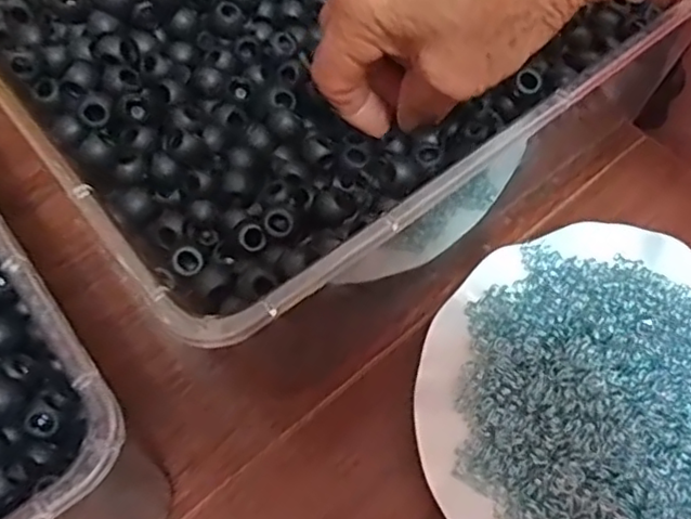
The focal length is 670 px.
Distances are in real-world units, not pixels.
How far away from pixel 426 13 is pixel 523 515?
0.20 metres

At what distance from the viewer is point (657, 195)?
0.37 metres

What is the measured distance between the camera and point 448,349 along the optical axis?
31.4 cm

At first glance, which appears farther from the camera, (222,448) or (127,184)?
(222,448)

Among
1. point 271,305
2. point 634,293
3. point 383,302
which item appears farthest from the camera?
point 383,302

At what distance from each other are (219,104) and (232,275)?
9.4 cm

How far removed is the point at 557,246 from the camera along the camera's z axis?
33.3 cm

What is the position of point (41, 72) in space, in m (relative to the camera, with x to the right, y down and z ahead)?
(-0.128, -0.080, 0.310)

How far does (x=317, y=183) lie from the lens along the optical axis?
0.29 metres

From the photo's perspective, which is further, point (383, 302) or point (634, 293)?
point (383, 302)

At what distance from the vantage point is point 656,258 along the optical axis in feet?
1.06

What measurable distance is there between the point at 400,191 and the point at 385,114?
0.05 m

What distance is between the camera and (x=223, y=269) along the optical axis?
0.26 meters

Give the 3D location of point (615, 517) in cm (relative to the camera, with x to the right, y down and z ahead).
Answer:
(11.5, 11.0, 26.7)

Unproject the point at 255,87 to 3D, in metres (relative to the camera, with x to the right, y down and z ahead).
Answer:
(-0.040, -0.079, 0.317)

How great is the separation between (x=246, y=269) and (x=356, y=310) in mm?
102

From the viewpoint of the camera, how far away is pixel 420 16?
22.8 cm

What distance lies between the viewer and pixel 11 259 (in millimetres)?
209

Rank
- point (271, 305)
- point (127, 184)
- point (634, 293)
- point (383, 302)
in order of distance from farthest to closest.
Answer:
point (383, 302), point (634, 293), point (127, 184), point (271, 305)

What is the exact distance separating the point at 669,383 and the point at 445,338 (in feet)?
0.36

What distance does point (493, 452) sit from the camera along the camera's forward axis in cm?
29.0

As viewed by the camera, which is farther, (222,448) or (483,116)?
(222,448)

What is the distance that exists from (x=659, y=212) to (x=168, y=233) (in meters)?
0.26
